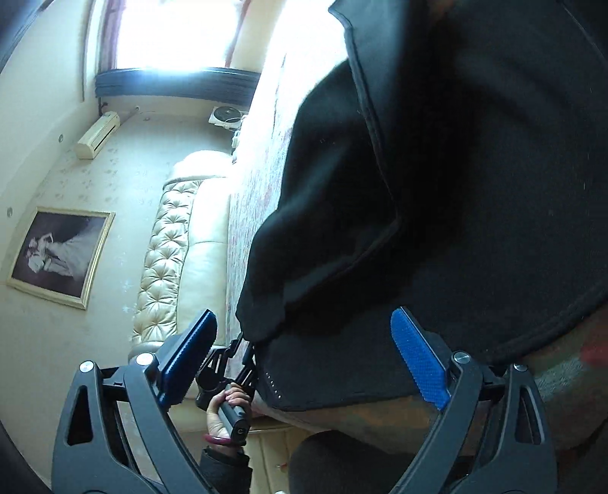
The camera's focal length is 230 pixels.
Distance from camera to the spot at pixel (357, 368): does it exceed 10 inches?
no
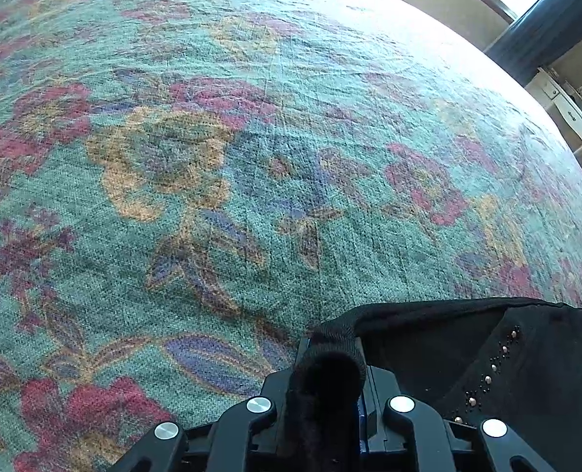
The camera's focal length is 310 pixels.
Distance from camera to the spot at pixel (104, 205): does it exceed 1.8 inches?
yes
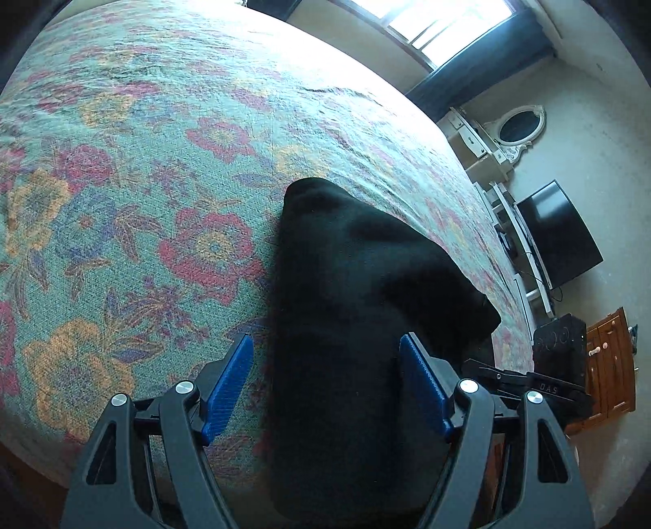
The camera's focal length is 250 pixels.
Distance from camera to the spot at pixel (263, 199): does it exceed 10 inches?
no
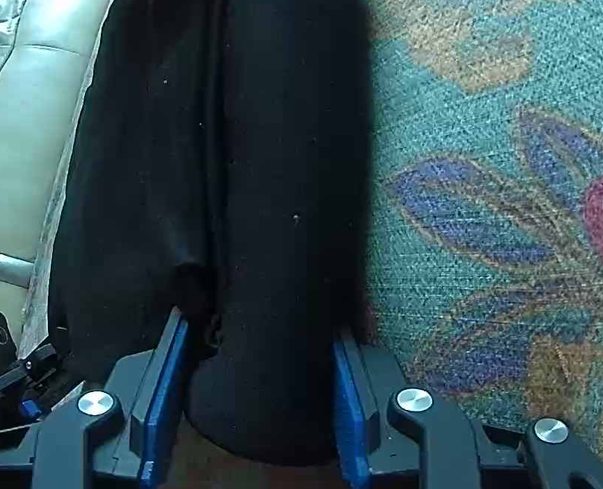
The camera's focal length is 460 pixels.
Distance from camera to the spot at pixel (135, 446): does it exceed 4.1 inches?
no
